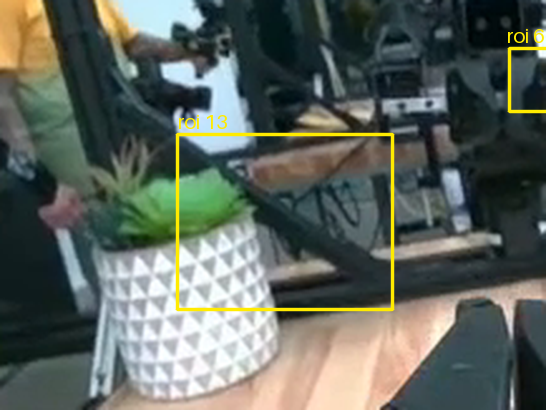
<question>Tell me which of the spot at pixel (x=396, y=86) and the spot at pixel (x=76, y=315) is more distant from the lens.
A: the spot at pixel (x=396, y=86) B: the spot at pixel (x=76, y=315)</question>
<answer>B</answer>
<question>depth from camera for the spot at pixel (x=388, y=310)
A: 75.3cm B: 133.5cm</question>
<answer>A</answer>
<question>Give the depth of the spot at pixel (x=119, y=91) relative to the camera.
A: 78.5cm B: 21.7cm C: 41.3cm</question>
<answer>A</answer>
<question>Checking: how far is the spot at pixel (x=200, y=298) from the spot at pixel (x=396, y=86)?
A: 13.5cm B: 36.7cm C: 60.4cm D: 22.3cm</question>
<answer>D</answer>
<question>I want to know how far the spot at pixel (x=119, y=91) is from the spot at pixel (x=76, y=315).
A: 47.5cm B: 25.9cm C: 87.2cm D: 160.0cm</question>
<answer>B</answer>
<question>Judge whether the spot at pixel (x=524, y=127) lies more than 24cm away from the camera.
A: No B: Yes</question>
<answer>B</answer>
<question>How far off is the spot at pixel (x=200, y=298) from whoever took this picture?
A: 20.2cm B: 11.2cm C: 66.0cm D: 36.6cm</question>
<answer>C</answer>
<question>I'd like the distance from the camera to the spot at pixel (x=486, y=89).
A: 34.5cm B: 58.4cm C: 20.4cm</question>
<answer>B</answer>
